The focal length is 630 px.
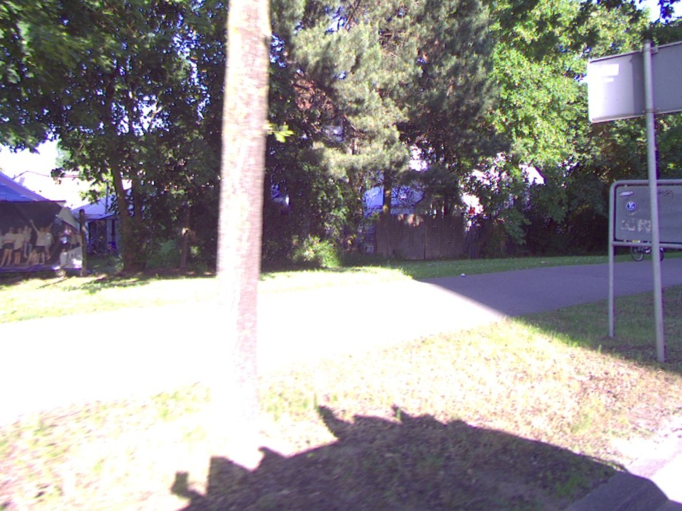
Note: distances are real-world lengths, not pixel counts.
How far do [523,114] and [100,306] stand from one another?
19.6m

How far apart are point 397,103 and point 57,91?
11118 mm

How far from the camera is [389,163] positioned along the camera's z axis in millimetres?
18104

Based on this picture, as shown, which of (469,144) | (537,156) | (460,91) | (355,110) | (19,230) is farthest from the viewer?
(537,156)

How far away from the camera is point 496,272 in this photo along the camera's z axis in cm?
1398

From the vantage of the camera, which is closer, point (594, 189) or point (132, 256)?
point (132, 256)

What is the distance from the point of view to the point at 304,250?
2114cm

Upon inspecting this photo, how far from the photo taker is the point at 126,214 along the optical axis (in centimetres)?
1616

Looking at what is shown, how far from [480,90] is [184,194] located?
9760mm

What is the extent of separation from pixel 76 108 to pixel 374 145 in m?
9.01

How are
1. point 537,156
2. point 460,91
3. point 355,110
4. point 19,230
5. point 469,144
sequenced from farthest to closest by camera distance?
point 537,156
point 469,144
point 460,91
point 355,110
point 19,230

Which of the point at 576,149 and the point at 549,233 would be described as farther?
the point at 549,233

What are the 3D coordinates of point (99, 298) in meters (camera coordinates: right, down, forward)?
(-3.22, 0.57, 8.10)

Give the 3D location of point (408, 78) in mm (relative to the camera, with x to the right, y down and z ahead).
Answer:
(1980, -5088, 19006)

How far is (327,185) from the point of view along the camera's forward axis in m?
18.4

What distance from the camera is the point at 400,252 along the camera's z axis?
2532 centimetres

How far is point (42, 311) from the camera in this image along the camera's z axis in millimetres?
7112

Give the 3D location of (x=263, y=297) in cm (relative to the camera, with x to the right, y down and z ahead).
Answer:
(-110, 57, 885)

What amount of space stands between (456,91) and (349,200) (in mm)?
5096

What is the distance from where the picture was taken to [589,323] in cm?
847

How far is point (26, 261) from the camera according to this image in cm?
1455

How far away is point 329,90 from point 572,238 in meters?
21.0
